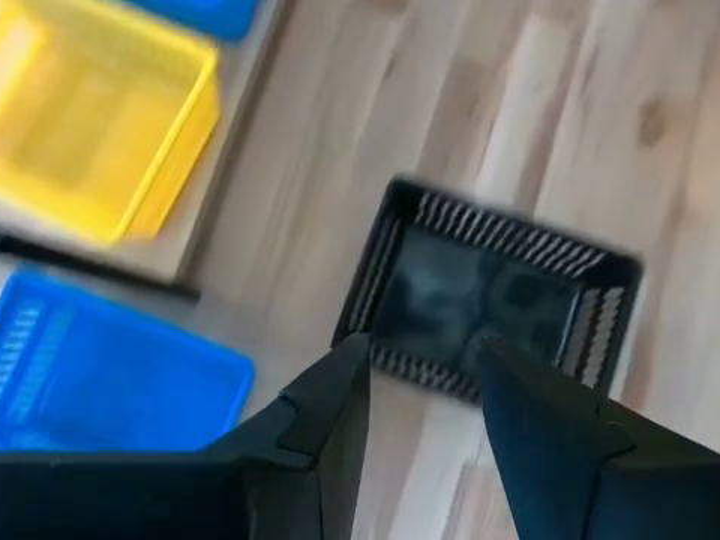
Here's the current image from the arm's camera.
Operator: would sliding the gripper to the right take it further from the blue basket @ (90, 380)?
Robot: Yes
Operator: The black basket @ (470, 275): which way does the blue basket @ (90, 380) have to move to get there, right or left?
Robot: right
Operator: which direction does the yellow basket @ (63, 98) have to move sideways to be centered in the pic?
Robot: right
